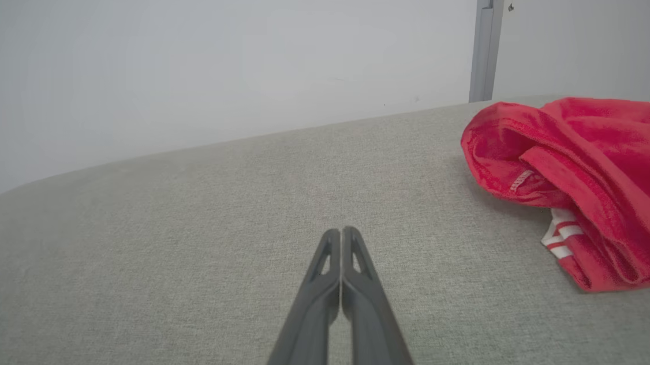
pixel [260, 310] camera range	19.3 cm.
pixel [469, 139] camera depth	24.1 cm.
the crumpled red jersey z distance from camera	15.1 cm.
